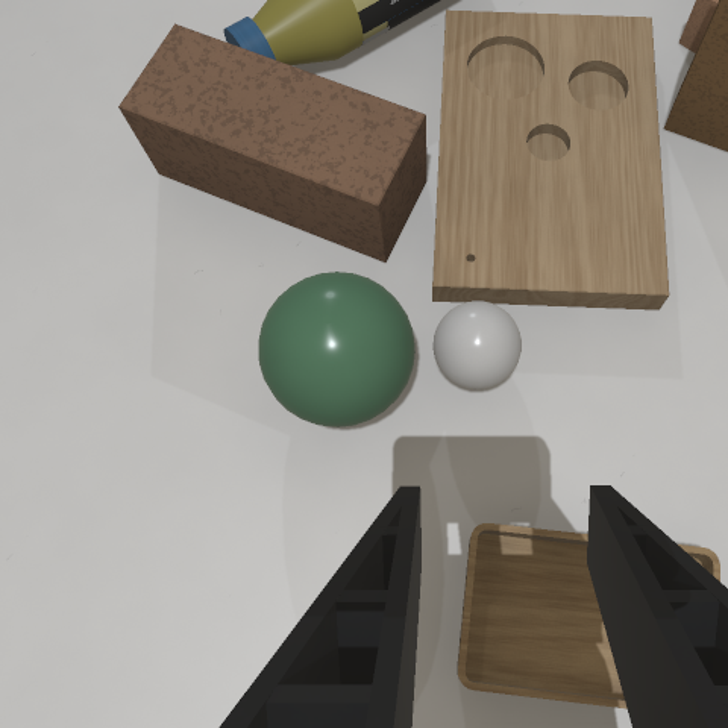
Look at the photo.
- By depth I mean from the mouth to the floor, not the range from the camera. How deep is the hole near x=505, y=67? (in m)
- 0.006 metres
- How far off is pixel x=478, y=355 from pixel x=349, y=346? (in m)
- 0.059 metres
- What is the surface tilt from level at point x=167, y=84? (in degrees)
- 0 degrees
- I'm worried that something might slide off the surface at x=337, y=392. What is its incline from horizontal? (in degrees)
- 51 degrees
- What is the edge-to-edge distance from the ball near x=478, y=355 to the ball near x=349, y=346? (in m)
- 0.010 metres
